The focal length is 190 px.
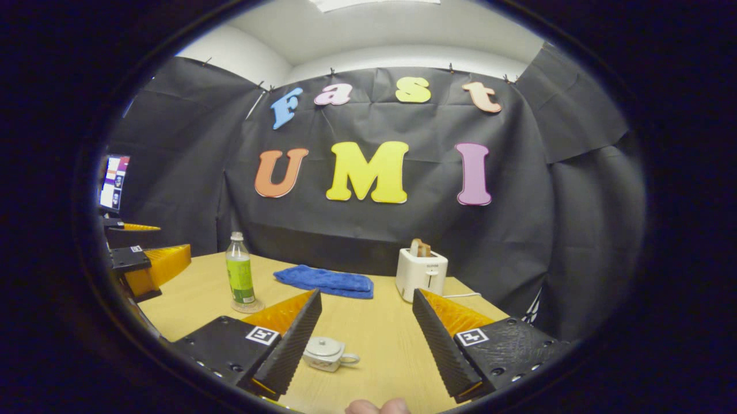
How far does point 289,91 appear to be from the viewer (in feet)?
3.176

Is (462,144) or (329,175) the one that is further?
(329,175)

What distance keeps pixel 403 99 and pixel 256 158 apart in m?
0.938

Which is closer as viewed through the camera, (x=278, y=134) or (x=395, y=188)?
(x=395, y=188)

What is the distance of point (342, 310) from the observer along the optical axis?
44.1 centimetres

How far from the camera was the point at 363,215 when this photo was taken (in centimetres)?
78.7

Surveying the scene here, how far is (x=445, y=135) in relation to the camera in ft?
2.426

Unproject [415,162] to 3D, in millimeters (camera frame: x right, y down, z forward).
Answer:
(193, -246, 756)

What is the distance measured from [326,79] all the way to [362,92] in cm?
37.3

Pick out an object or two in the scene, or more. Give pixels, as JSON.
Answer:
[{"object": "small white teapot", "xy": [326, 352]}]

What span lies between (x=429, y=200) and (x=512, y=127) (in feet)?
2.194

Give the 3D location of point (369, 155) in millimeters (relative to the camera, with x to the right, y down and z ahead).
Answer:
(-7, -294, 803)

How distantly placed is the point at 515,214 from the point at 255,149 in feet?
4.853

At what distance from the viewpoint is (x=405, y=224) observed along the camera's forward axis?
0.751 metres

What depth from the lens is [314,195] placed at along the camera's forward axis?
0.825 m

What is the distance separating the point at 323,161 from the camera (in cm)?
84.0

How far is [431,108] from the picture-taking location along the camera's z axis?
765mm

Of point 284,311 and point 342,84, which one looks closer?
point 284,311
